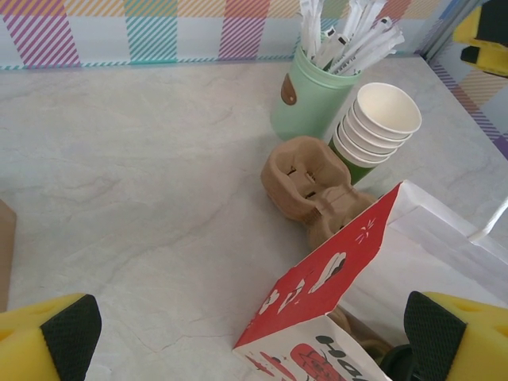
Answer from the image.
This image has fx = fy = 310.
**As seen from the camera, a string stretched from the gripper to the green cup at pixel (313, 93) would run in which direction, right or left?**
right

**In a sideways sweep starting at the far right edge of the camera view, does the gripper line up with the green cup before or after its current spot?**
before

